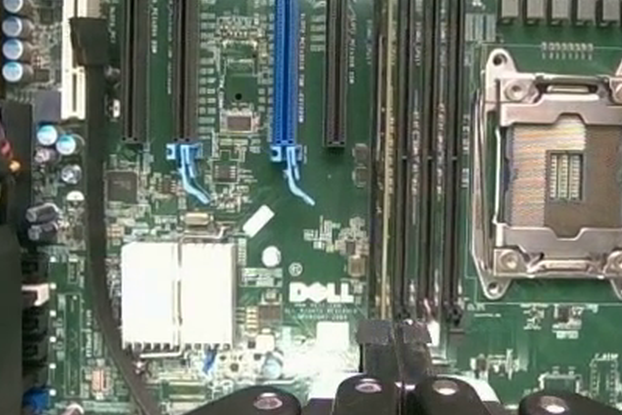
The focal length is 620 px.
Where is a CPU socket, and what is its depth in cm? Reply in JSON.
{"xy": [565, 144], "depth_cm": 25.3}
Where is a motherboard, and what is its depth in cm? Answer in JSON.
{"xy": [502, 166], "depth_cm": 25.2}
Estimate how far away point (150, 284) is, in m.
0.244
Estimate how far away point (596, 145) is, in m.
0.253
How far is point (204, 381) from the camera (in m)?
0.253
